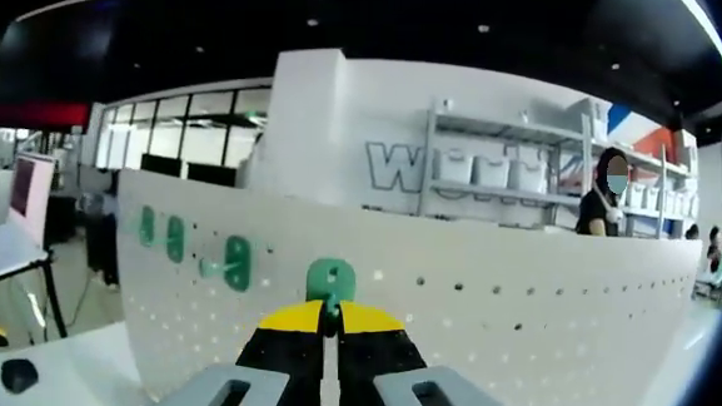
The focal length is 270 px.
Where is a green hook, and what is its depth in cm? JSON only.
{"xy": [329, 278], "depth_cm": 13.0}
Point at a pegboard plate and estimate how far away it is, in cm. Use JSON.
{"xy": [488, 307], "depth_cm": 12.9}
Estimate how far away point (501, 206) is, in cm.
217.9
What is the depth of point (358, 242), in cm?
15.9
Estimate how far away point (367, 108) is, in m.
2.72
